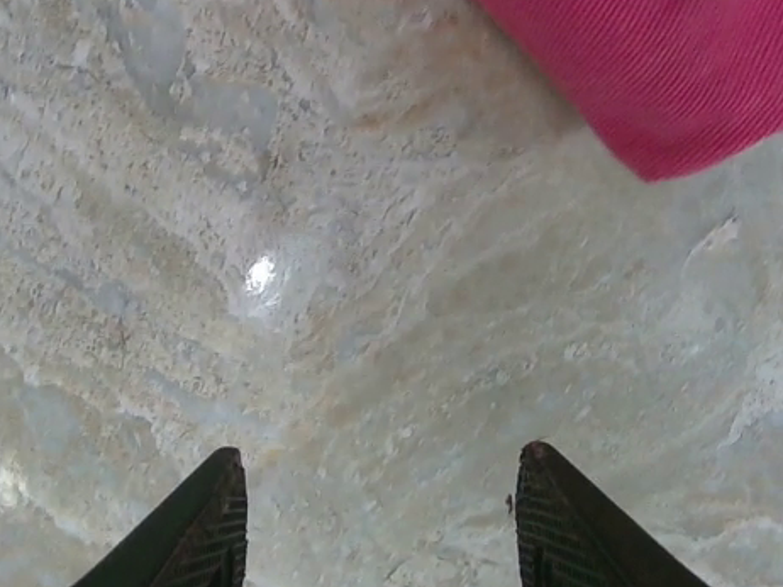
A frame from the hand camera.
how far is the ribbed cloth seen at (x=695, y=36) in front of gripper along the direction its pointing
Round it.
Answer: The approach-axis offset between the TCP and the ribbed cloth seen at (x=695, y=36) is 3 in.
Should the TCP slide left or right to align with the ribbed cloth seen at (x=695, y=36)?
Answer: For alignment with the ribbed cloth seen at (x=695, y=36), the direction of travel is right.
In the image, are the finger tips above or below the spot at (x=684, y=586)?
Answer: The finger tips appear above the spot at (x=684, y=586) in the image.
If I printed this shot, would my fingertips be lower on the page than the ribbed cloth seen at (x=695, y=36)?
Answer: Yes.
